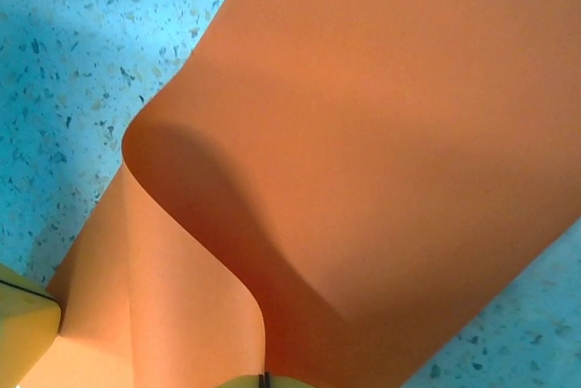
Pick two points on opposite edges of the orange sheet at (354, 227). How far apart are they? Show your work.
Physical span: about 12.7 cm
Edge pixels: (85, 227), (566, 227)
Span in pixels = 566 - 85 = 481 px
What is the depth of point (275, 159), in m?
0.106
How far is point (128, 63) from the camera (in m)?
0.122
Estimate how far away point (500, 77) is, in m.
0.087
